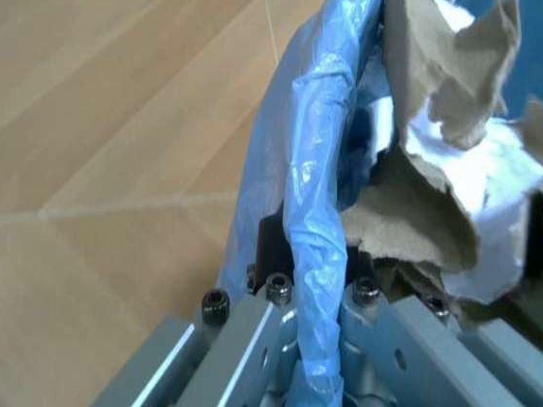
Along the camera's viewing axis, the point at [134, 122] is 571 mm out.
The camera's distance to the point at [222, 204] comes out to 535 mm.
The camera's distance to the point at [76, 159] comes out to 532 mm.
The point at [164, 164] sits 549 mm from the camera.
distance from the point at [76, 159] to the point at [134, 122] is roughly 103 mm
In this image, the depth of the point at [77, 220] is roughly 495 mm.
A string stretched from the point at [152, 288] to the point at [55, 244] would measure 157 mm.
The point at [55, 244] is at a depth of 478 mm.
